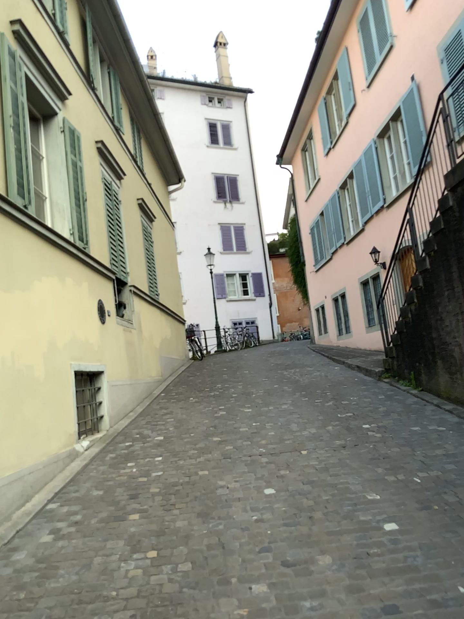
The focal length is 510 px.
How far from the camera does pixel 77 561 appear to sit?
3.10 meters

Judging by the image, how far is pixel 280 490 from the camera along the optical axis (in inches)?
157

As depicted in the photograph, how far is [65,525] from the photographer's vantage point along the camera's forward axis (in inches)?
143

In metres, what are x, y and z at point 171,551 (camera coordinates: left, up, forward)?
(0.38, -1.50, 3.13)

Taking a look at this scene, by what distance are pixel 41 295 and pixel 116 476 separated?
187 centimetres

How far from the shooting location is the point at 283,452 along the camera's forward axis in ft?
16.2

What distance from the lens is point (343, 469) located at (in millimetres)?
4344

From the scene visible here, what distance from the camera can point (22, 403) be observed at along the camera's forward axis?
4.32 m

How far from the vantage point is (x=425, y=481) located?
3.96 m

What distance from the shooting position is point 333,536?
317 cm

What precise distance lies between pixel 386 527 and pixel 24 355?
3.21m

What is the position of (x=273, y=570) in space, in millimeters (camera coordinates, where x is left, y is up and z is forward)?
(-223, -1457, 2828)

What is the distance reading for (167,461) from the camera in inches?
194

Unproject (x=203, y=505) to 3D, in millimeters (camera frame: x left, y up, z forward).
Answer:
(224, -1477, 3814)
